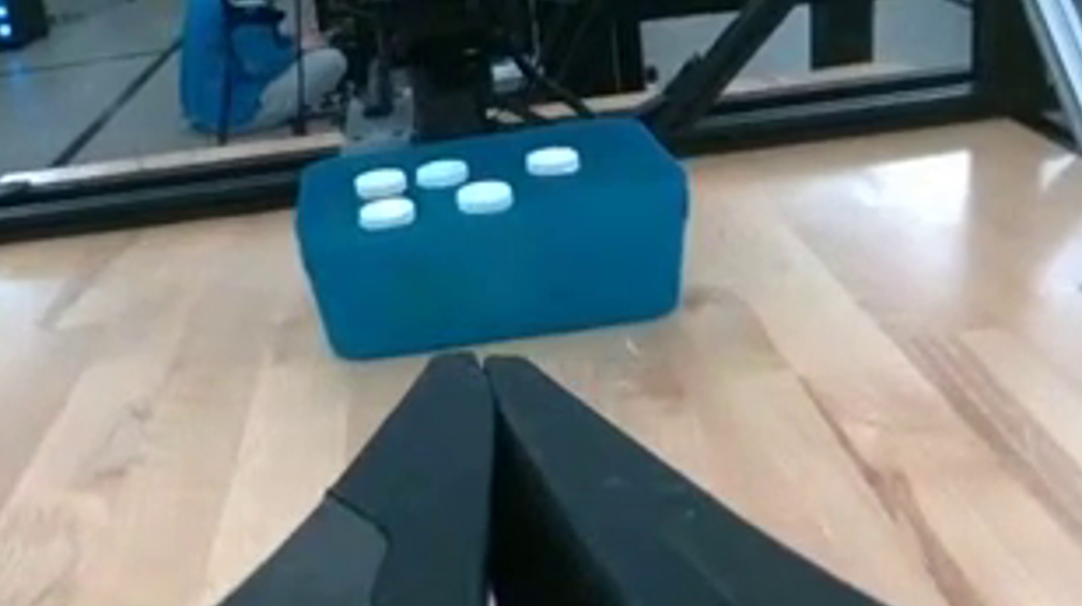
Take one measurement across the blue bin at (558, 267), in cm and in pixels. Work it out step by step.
Real span ≈ 17.3 cm
Edge pixels: (306, 265), (683, 211)
Span in pixels = √((683 - 306)² + (265 - 211)²) = 381 px
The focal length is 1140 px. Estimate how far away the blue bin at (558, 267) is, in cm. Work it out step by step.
Distance = focal length × real span / span in pixels = 1140 × 17.3 / 381 = 51.8 cm
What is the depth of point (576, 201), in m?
0.52
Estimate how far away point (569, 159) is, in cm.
57.4
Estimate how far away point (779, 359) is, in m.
0.48
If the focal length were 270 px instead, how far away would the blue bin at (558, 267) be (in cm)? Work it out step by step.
Distance = focal length × real span / span in pixels = 270 × 17.3 / 381 = 12.3 cm
